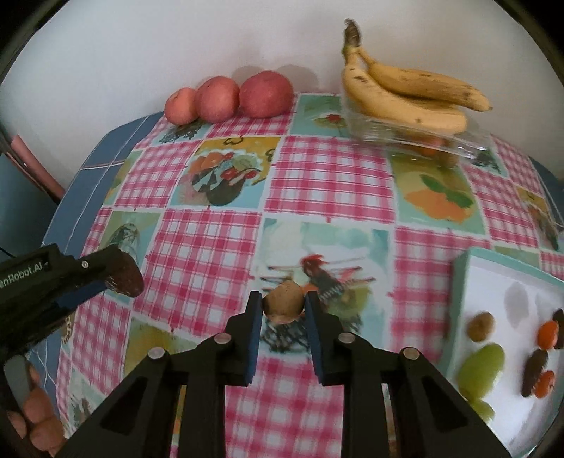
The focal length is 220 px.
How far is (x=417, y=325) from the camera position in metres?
0.145

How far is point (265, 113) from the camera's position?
0.270m

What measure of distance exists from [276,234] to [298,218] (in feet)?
0.081

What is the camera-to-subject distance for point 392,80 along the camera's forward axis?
0.169m

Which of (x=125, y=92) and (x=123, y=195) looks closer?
(x=123, y=195)

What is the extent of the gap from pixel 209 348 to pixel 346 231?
0.495 ft

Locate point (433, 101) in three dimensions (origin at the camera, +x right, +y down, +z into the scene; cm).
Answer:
(18.9, -17.5, 17.5)

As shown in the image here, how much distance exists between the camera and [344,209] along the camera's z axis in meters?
0.195

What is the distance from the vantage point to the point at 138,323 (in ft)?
0.589

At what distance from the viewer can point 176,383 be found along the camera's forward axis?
0.208ft

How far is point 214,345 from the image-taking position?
0.074 metres

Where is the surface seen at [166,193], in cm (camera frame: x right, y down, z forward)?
(-14.5, -6.2, 24.4)

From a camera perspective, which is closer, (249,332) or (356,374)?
(356,374)

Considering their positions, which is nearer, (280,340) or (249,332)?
(249,332)

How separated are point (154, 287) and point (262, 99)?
0.270 m

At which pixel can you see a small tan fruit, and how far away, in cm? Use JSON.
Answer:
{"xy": [283, 302], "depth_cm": 12.2}

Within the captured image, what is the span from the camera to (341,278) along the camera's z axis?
17.4 centimetres

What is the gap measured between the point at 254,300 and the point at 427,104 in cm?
27.5

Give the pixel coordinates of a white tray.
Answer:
(508, 282)
